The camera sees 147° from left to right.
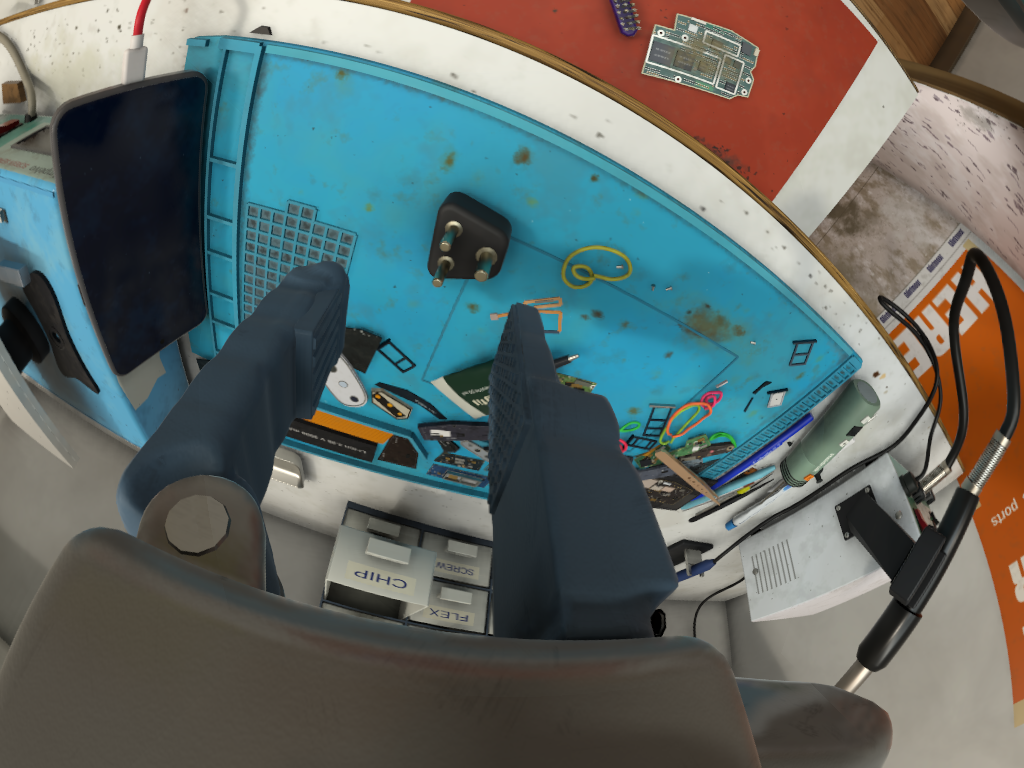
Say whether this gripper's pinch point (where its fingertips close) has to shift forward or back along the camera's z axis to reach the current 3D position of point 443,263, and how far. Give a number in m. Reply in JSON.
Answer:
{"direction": "forward", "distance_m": 0.025}

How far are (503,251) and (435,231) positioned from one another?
3.1 centimetres

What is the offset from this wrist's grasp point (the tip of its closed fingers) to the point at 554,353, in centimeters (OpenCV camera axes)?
(3.0, -0.2, 9.3)

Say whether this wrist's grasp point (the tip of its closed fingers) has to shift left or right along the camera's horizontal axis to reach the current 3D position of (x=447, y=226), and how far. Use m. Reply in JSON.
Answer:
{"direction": "left", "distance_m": 0.022}

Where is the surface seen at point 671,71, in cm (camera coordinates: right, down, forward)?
(9.2, -18.0, 16.7)

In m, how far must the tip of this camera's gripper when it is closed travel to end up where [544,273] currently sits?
0.071

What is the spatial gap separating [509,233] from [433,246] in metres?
0.034

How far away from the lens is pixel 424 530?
44.8 centimetres

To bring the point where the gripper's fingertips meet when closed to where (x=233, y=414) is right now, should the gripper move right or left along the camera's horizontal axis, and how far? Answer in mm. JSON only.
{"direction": "left", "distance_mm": 43}

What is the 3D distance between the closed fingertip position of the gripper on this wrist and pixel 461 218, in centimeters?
5.8

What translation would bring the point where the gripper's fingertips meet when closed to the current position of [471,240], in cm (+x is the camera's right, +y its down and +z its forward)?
(-1.3, -4.7, 2.1)

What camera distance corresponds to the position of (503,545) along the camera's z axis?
79mm

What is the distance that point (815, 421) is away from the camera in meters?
0.272

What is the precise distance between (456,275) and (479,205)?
0.034 meters

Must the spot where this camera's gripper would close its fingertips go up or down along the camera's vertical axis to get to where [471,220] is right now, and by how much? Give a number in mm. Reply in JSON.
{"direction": "up", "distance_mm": 53}

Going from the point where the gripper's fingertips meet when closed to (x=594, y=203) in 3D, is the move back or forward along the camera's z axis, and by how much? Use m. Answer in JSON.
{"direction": "forward", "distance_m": 0.024}

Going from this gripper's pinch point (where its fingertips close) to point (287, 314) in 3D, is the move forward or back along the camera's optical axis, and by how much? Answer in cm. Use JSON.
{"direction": "back", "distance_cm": 5.6}

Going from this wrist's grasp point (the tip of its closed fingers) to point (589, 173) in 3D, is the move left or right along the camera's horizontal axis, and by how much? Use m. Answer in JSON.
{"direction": "right", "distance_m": 0.039}

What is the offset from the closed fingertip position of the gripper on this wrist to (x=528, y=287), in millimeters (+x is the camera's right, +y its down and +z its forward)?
(14, -35, 61)

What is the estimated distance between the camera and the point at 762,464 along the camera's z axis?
321mm
